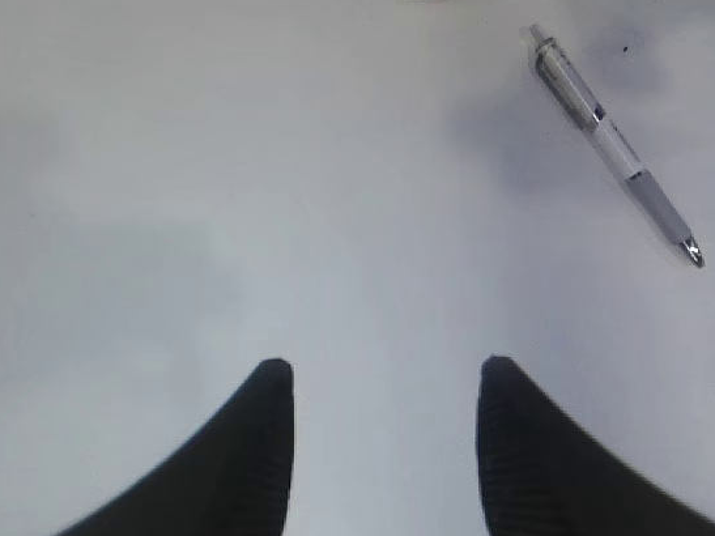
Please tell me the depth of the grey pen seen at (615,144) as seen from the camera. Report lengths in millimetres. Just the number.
320
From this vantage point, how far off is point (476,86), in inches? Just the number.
13.3
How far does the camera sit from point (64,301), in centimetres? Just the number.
35.1
